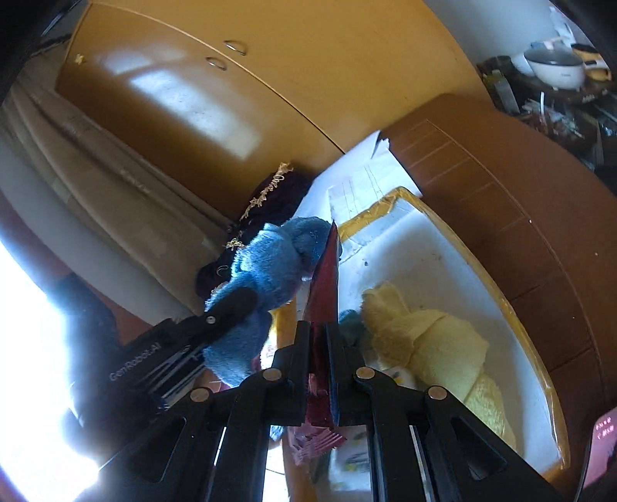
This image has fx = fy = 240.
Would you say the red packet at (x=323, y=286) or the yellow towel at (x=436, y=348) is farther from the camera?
The red packet
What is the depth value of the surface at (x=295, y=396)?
0.074 metres
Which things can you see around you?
Gripper, red packet, blue fuzzy cloth, yellow cloth, white tray, papers, wooden cabinet, pot
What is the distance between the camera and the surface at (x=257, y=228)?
0.542 metres
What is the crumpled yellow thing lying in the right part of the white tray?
A yellow cloth
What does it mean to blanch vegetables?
Boil them briefly, then cool them in ice water
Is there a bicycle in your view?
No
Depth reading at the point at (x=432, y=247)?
0.212 metres
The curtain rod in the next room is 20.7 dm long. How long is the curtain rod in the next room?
20.7 dm
